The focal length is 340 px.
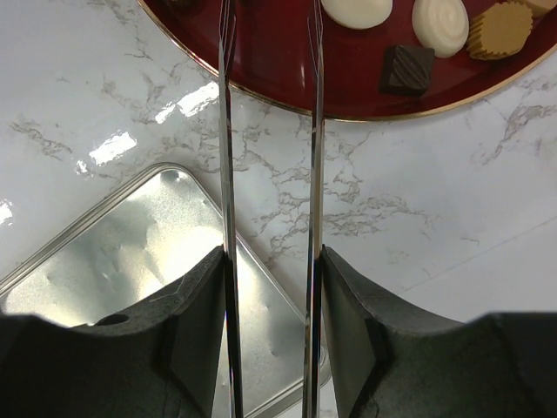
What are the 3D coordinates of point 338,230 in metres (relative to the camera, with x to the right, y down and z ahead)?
(0.040, 0.014, 0.225)

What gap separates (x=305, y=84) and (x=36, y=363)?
0.636 ft

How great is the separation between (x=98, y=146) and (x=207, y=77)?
0.082 m

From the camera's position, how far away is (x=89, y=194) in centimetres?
22.0

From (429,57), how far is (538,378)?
7.74 inches

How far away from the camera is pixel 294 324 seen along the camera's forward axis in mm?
234

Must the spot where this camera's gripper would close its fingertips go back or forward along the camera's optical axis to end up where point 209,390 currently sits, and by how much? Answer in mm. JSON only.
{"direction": "back", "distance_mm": 39}

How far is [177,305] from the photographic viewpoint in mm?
87

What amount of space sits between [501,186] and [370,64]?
117 millimetres

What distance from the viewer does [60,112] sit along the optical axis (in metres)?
0.211

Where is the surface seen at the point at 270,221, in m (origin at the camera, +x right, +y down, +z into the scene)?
(-0.004, 0.008, 0.223)

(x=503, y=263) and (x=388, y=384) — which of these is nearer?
(x=388, y=384)

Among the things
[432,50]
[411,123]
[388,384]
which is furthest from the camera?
[411,123]

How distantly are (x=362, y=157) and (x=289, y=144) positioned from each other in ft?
0.155

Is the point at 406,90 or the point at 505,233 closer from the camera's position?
the point at 406,90

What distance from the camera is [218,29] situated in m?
0.197

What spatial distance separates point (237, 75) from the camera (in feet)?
0.630

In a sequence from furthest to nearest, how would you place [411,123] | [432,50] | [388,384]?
1. [411,123]
2. [432,50]
3. [388,384]

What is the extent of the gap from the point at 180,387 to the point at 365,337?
0.044 m

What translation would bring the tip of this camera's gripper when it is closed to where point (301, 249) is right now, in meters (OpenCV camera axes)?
(0.018, 0.006, 0.078)

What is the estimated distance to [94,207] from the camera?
0.725 ft

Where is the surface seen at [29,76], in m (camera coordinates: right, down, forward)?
(-0.152, -0.082, 0.207)

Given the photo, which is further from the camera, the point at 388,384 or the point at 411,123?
the point at 411,123

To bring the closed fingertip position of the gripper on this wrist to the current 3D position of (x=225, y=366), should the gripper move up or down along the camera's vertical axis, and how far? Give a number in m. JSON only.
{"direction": "down", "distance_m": 0.090}

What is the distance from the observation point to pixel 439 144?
0.706ft

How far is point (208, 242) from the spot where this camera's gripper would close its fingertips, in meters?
0.087

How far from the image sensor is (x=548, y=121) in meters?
0.213
